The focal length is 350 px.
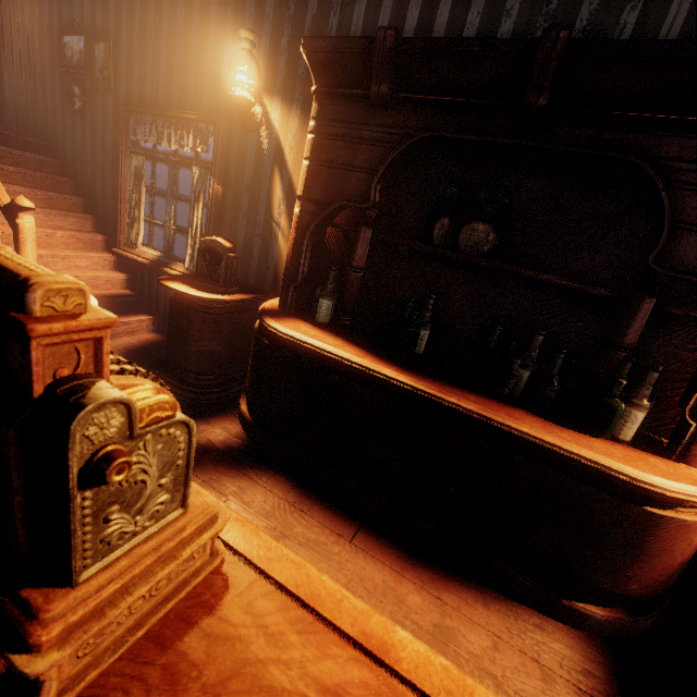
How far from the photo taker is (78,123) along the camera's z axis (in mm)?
4406

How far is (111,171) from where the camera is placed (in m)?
4.29

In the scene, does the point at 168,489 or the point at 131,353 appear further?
the point at 131,353

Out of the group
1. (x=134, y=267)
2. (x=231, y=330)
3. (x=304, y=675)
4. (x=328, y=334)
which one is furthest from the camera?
(x=134, y=267)

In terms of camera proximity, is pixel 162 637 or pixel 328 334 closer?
pixel 162 637

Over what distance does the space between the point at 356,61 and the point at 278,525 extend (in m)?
2.98

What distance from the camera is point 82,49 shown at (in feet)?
13.4

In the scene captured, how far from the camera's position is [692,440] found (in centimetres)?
189

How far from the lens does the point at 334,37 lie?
88.9 inches

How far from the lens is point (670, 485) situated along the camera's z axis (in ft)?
5.51

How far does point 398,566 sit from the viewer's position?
2.04 metres

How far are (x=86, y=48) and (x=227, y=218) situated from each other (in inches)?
110

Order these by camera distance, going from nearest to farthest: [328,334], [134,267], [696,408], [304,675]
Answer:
[304,675], [696,408], [328,334], [134,267]

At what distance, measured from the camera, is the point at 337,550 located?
6.71ft

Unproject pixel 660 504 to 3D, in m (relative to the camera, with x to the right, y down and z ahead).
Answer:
(1.54, 0.77, 1.72)

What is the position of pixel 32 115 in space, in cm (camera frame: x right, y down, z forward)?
(-439, -322, 483)

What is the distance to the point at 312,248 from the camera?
2828mm

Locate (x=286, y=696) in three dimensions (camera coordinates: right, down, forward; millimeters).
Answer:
(-108, 609, 610)

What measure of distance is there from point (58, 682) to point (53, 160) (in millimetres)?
6058

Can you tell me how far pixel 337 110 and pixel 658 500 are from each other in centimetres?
300

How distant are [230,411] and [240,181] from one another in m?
2.24

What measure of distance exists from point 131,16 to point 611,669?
6.58 metres

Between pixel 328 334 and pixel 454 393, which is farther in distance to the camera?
pixel 328 334
